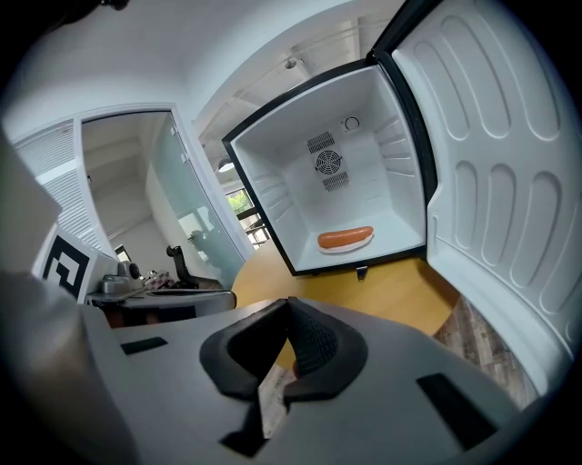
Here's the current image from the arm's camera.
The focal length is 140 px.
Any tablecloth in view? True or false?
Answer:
false
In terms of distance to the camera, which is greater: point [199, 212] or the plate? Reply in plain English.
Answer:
Farther: point [199, 212]
